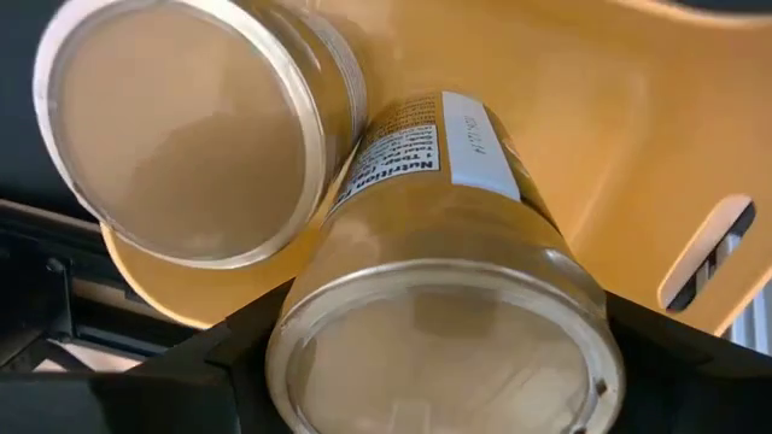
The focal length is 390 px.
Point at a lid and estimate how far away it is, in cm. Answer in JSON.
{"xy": [462, 353], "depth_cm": 7.0}
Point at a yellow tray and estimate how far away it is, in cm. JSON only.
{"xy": [623, 83], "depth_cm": 17.0}
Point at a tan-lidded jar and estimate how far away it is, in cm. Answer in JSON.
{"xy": [202, 98], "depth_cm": 8.4}
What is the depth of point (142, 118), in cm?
8.6
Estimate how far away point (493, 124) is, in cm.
11.9
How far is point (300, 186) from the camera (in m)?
0.092
